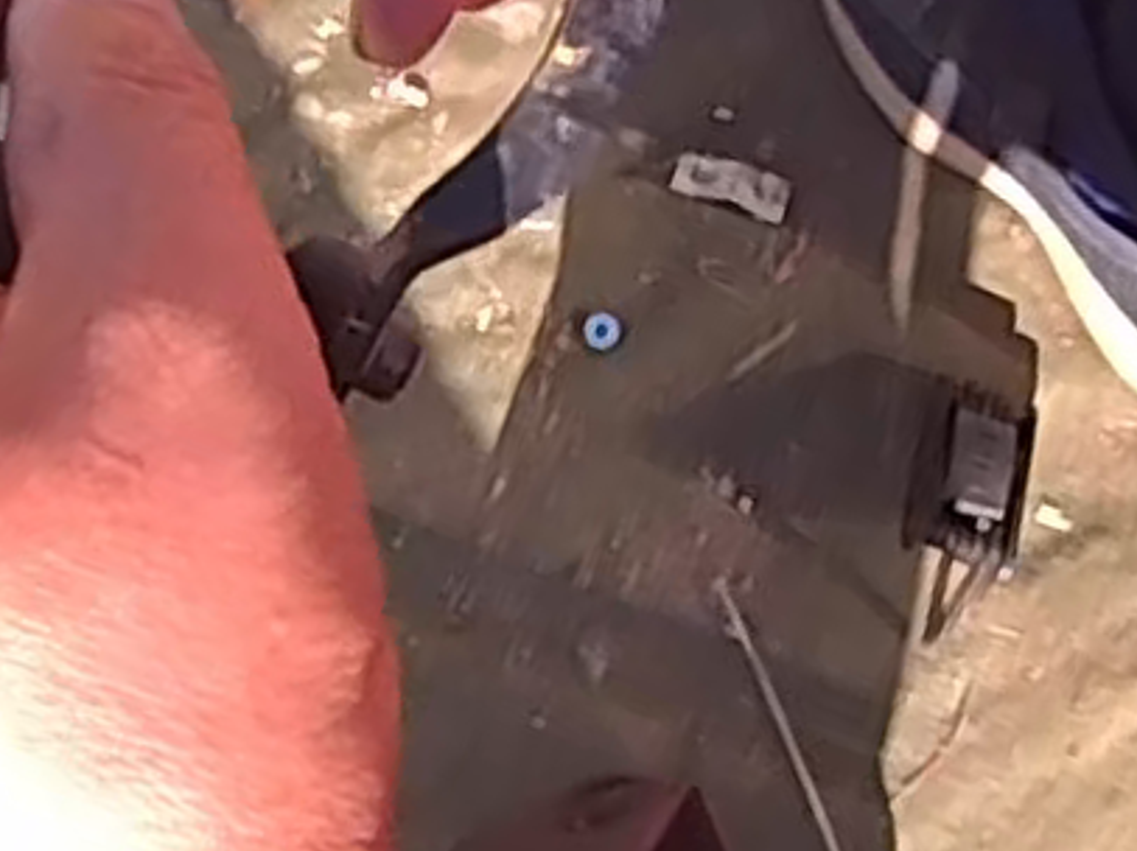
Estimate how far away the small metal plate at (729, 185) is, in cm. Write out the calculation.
Edge pixels: (671, 167), (790, 205)
Real size ≈ 5.6 cm
Size in the image = √((790 - 671)² + (205 - 167)²) = 125 px
Focal length ≈ 1830 px
Depth = focal length × real size / size in the image = 1830 × 5.6 / 125 = 82.0 cm
